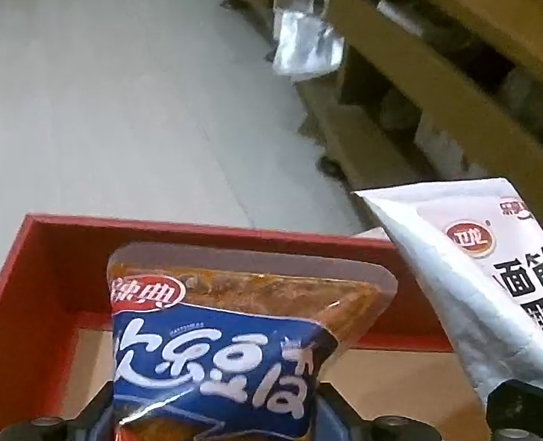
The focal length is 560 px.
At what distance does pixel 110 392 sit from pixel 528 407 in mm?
106

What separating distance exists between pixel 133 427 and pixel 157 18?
1.397m

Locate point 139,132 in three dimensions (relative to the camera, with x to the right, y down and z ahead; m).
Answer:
(-0.228, -0.156, 0.954)

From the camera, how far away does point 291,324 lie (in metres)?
0.134

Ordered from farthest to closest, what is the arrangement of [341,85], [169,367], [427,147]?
1. [341,85]
2. [427,147]
3. [169,367]

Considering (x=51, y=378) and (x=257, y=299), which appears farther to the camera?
(x=51, y=378)

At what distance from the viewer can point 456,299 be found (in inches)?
5.95

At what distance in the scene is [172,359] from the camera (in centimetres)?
12.9

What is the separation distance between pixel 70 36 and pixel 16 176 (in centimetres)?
58.5

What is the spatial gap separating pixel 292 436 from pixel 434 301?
60mm

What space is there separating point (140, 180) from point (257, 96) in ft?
1.113

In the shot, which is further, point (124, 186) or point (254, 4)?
point (254, 4)

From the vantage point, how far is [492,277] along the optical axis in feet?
0.515

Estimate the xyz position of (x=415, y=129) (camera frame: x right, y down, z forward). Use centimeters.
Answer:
(20.4, -13.1, 76.6)

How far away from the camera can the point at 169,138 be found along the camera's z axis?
944mm

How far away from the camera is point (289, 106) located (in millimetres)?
1056

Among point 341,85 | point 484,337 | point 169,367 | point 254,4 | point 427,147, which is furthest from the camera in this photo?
point 254,4

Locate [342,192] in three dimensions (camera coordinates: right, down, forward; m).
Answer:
(0.111, -0.044, 0.862)

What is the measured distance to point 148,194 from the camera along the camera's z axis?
0.829 metres

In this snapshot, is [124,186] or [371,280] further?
[124,186]

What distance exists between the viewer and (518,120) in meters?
0.443

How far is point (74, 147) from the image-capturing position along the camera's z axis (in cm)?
90.7

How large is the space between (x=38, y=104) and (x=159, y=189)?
1.247 feet
